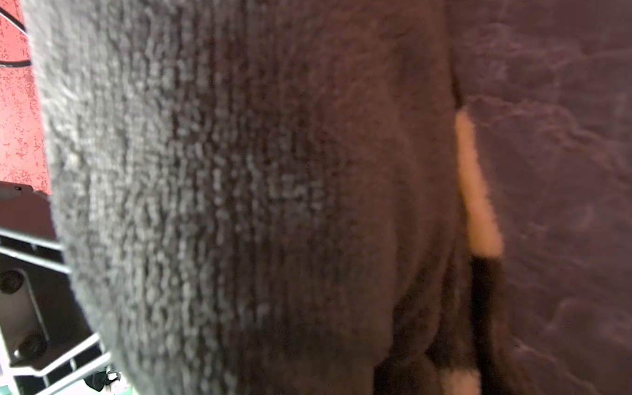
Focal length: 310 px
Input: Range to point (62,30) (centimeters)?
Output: 5.4 centimeters from the camera.
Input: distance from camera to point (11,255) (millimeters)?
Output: 95 millimeters or so.
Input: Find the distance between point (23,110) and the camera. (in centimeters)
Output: About 56.3 centimeters from the camera.
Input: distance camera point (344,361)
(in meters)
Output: Point (344,361) sits about 0.068 meters away.
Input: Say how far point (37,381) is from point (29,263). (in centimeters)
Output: The distance is about 3.9 centimeters.
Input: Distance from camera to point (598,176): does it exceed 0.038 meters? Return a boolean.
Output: true
